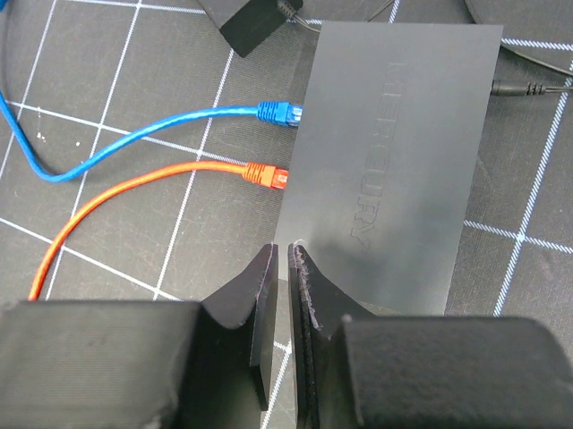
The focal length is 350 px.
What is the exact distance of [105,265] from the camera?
278 millimetres

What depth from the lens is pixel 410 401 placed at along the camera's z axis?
2.9cm

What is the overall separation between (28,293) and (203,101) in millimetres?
227

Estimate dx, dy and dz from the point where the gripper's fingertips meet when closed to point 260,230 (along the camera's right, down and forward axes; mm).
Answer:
(-15, -7, 88)

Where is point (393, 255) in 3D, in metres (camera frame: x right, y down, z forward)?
(0.056, 0.022, 0.185)

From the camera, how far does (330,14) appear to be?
237mm

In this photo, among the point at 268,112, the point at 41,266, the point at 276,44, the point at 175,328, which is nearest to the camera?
the point at 175,328

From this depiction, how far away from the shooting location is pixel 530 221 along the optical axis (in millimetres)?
187

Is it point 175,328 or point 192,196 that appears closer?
point 175,328

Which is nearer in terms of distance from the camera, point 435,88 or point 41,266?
point 435,88

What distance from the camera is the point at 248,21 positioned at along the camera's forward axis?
0.229m

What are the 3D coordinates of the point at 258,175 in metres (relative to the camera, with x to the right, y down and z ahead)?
(-0.019, -0.025, 0.224)

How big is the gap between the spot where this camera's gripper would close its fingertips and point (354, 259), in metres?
0.057

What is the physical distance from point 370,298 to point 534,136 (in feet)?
0.418

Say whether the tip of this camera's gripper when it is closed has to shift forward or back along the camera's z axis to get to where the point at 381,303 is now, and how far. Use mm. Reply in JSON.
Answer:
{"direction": "forward", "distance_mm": 35}

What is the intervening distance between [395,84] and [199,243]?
0.165m

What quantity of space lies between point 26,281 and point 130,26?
9.41 inches

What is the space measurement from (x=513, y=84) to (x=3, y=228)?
41.9 cm

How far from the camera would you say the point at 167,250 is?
26.0 centimetres

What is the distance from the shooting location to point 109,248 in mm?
278

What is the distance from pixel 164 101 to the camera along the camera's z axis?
275mm

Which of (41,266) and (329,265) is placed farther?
(41,266)

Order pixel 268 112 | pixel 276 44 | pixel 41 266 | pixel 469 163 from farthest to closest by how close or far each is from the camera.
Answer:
pixel 41 266 > pixel 276 44 > pixel 268 112 > pixel 469 163

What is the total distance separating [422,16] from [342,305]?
0.208 meters

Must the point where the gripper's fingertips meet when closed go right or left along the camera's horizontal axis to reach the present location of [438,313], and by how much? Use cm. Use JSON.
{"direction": "right", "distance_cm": 7.8}

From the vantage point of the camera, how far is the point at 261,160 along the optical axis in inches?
9.54

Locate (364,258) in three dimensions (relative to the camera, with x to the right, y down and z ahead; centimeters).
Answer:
(4.1, 2.4, 18.9)
